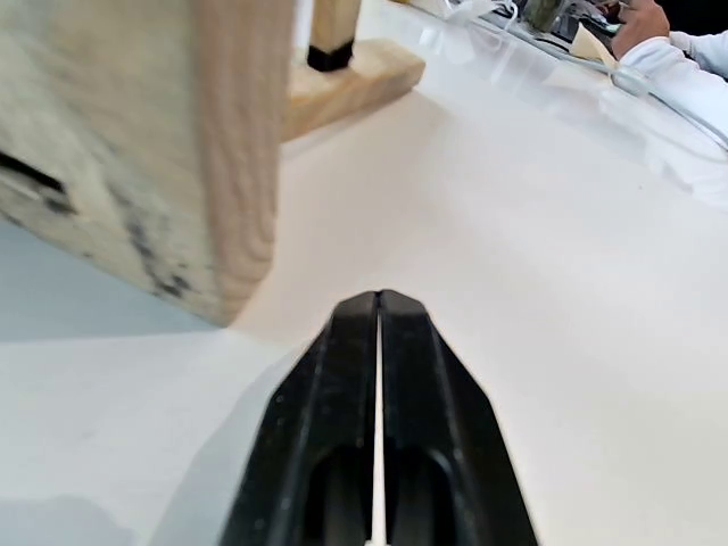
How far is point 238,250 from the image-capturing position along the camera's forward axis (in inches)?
3.63

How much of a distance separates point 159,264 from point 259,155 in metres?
0.041

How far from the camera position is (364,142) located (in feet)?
0.625

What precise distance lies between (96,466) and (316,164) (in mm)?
136

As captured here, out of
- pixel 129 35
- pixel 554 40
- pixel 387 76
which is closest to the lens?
pixel 129 35

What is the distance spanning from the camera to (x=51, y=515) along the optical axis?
0.064 meters

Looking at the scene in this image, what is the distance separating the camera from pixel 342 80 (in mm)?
184

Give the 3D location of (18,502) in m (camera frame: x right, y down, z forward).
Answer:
(-0.067, 0.041, 0.064)

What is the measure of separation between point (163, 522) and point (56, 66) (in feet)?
0.293

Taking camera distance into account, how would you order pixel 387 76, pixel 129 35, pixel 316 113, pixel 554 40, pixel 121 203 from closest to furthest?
pixel 129 35 < pixel 121 203 < pixel 316 113 < pixel 387 76 < pixel 554 40

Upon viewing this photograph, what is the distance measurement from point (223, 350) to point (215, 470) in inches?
1.20

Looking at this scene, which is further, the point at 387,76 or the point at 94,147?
the point at 387,76

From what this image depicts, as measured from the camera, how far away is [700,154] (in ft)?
1.416

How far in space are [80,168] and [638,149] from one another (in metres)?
0.444

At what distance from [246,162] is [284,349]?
5.2 cm

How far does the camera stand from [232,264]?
3.65 inches

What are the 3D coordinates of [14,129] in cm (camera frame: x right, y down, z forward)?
(-8.0, -3.6, 7.6)

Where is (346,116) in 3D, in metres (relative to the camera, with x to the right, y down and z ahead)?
(-0.014, -0.100, 0.202)

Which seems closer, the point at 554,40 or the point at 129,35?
the point at 129,35

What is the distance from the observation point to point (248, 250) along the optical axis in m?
0.097

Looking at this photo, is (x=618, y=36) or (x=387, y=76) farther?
(x=618, y=36)

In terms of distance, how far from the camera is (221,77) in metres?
0.060

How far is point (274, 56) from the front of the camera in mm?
69
